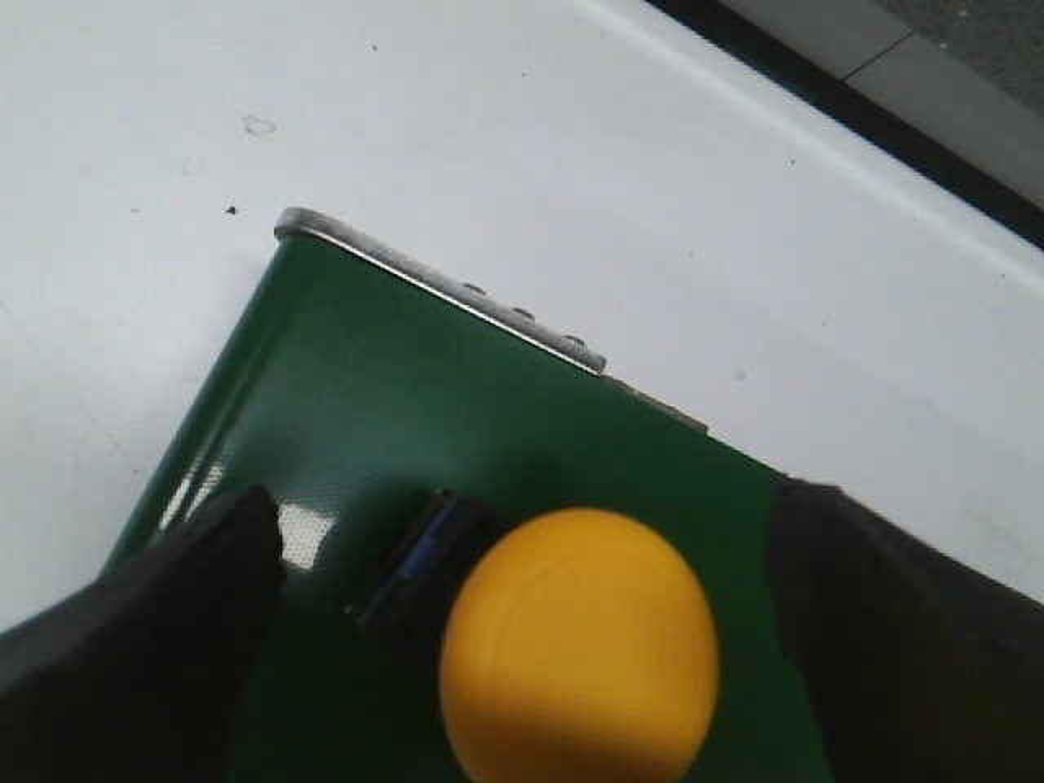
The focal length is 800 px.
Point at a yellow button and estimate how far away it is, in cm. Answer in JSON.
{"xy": [581, 643], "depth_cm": 11.8}
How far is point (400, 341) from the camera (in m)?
0.18
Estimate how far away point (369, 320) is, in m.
0.18
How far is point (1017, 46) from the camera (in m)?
0.28
